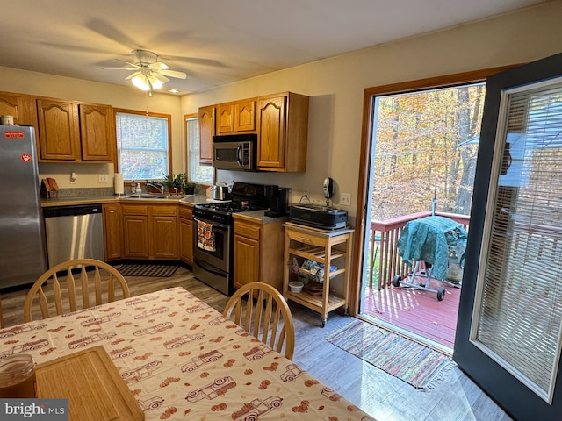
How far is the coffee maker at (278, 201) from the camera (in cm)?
351.0
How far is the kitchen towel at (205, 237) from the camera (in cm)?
373.0
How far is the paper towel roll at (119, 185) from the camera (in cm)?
464.5
